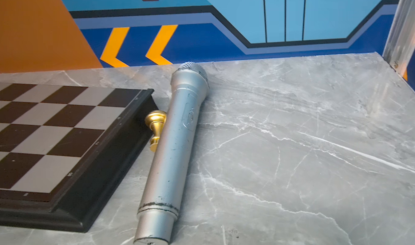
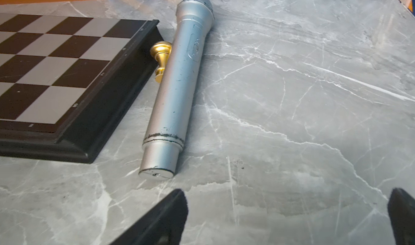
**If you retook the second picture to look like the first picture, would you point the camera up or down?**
Up.

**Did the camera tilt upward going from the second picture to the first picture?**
Yes.

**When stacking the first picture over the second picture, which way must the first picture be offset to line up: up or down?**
Up.

